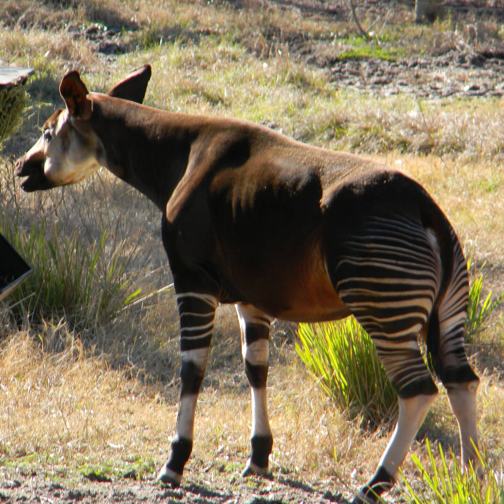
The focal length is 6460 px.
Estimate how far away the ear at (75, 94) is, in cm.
2745.0
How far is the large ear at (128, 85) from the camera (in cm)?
2765.0
